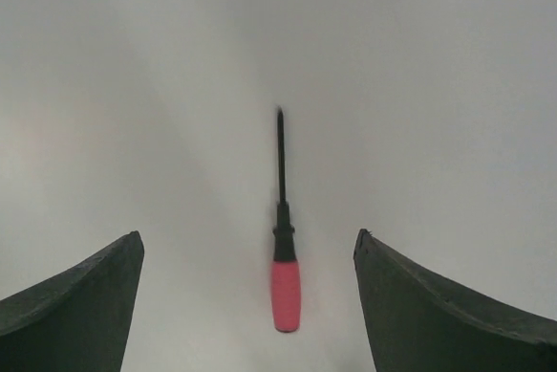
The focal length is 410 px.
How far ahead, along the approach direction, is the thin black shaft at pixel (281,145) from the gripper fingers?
0.126 m.
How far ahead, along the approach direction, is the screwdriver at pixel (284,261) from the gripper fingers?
0.071 m.
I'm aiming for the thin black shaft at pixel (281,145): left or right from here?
Right.
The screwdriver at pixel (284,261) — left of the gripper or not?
No.
